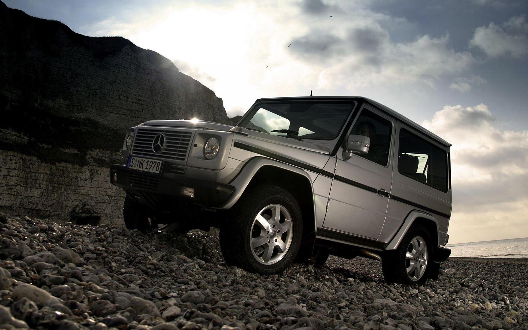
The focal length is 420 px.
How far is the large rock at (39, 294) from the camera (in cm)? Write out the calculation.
Opposite edges: (12, 290), (60, 301)
Physical span ≈ 27.0 cm
Span in pixels = √((60 - 12)² + (301 - 290)²) = 49 px
Depth = focal length · physical span / span in pixels = 420 · 27.0 / 49 = 231.4 cm
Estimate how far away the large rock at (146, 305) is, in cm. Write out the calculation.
Opposite edges: (130, 302), (159, 312)
Physical span ≈ 18.6 cm
Span in pixels = √((159 - 130)² + (312 - 302)²) = 31 px
Depth = focal length · physical span / span in pixels = 420 · 18.6 / 31 = 252.0 cm
